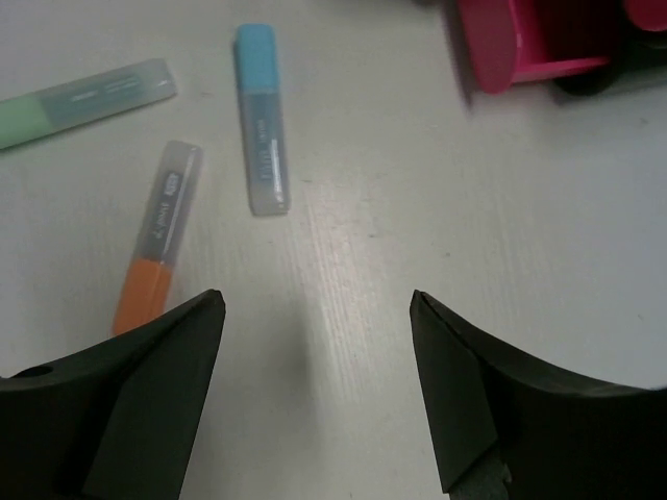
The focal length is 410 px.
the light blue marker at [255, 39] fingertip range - 18.5 centimeters.
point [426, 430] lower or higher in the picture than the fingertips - Lower.
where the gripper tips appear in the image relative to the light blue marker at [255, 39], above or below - Below.
